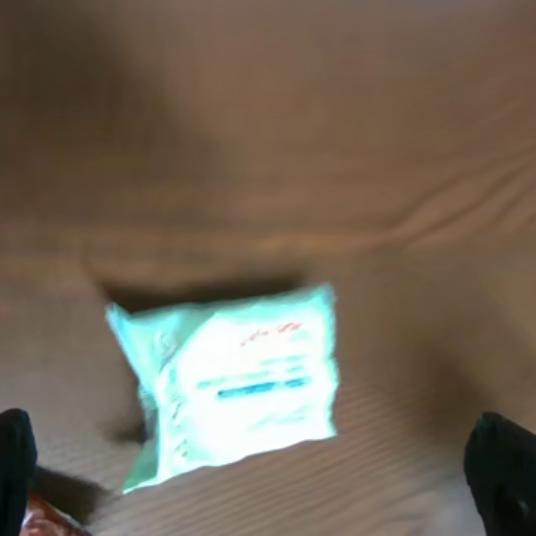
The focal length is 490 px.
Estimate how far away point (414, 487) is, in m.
0.315
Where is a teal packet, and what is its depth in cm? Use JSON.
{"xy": [233, 364], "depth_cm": 22.3}
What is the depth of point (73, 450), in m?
0.210
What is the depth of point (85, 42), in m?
0.229
